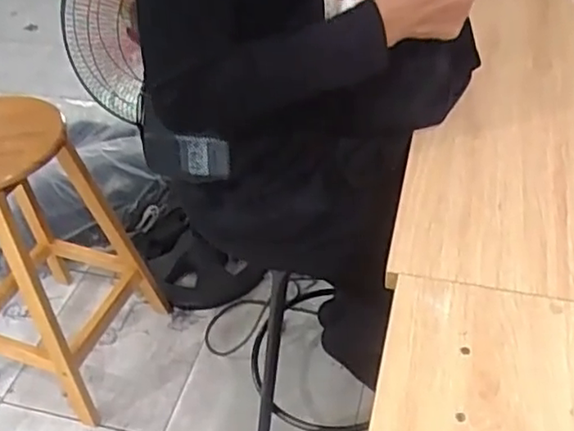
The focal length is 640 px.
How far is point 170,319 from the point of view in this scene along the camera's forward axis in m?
1.561

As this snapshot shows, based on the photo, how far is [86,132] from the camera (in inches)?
72.94

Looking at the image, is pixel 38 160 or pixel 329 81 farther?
pixel 38 160

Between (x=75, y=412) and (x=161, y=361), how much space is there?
0.209 meters

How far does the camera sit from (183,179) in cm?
83.9

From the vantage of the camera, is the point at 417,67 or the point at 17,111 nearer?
the point at 417,67

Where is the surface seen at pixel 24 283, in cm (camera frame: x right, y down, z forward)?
(-47.3, 12.3, 116.1)

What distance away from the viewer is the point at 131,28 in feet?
4.283

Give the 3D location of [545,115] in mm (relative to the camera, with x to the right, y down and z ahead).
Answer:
(340, -131, 831)

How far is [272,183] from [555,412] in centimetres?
46.1

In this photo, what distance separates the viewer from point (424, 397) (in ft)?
1.797

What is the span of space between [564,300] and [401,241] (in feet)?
0.542

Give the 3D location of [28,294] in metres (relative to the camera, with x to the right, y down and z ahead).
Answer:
(-0.476, 0.145, 1.185)

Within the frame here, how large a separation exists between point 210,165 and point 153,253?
94.9 cm

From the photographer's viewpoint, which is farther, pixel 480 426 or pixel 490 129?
pixel 490 129

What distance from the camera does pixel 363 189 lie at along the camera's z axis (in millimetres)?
823

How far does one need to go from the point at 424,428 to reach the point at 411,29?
430mm

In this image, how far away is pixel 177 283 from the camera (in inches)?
65.18

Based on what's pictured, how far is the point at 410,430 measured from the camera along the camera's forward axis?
0.529 meters

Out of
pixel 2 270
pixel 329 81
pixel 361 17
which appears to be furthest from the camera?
pixel 2 270

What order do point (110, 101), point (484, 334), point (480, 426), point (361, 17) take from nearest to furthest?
1. point (480, 426)
2. point (484, 334)
3. point (361, 17)
4. point (110, 101)

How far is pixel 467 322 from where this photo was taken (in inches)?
23.74

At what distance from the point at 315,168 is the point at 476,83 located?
9.89 inches
